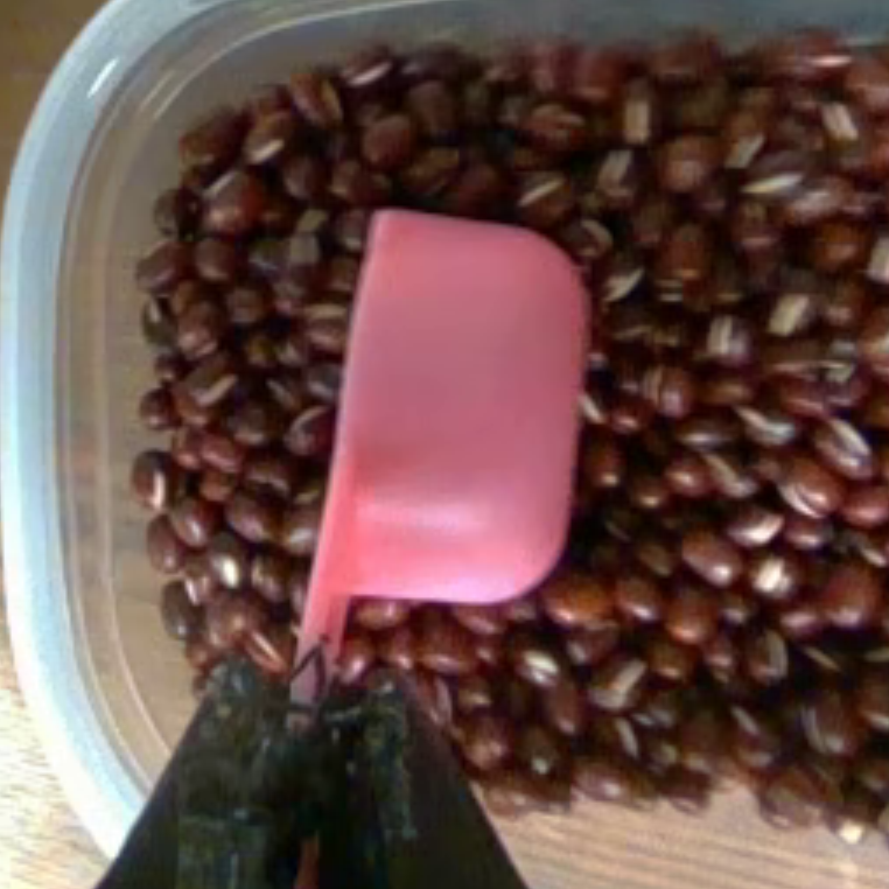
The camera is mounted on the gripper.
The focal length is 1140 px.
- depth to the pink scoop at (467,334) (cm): 11.4
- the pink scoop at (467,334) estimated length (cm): 3.9
